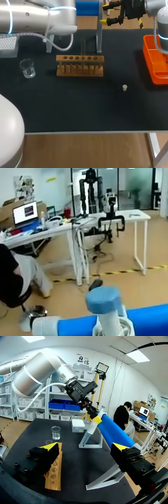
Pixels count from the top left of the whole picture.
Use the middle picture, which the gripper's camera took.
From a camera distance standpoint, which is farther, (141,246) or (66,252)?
(66,252)

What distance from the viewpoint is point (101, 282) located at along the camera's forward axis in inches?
71.02

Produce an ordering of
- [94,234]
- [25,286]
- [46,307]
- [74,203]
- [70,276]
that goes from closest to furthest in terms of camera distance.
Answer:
[25,286] < [46,307] < [70,276] < [94,234] < [74,203]

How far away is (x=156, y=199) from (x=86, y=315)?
5101 mm

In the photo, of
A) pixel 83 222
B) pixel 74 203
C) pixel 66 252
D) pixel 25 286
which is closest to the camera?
pixel 25 286

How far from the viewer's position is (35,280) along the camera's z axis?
68.65 inches

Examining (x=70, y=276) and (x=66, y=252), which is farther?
(x=66, y=252)

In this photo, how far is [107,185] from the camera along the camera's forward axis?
16.699 feet

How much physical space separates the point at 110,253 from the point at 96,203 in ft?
3.568

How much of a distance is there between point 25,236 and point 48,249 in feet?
5.311

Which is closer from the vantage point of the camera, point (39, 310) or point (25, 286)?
point (25, 286)

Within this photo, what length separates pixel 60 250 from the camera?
305.4 cm

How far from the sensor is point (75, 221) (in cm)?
166.8

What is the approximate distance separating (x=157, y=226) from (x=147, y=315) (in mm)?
3822

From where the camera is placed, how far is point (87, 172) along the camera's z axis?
8.397ft

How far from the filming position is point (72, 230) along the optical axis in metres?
1.609

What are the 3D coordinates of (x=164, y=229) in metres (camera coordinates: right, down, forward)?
(1.803, -0.597, 3.233)

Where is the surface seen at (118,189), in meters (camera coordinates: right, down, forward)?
(1.025, -2.258, 5.134)

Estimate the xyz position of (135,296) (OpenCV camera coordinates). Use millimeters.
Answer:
(533, 462, 1494)

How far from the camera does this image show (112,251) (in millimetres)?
2576

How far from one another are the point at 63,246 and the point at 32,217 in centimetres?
142.1

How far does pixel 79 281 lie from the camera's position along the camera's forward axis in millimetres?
1883

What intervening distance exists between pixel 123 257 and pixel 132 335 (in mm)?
2287
